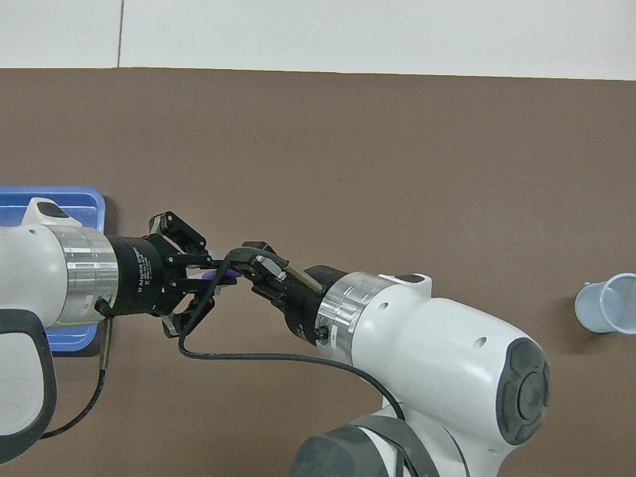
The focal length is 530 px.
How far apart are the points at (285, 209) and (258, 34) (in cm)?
32.6
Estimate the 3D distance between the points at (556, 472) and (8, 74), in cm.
115.6
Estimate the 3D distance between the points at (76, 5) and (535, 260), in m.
0.93
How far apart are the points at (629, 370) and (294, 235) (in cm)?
59.5
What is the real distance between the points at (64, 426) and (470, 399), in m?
0.72
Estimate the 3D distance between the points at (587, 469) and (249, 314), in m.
0.60
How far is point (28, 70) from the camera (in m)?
0.93
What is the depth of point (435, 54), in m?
0.94
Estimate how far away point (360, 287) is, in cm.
43.6
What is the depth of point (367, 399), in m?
0.85
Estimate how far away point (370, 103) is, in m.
0.93
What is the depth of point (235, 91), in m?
0.93
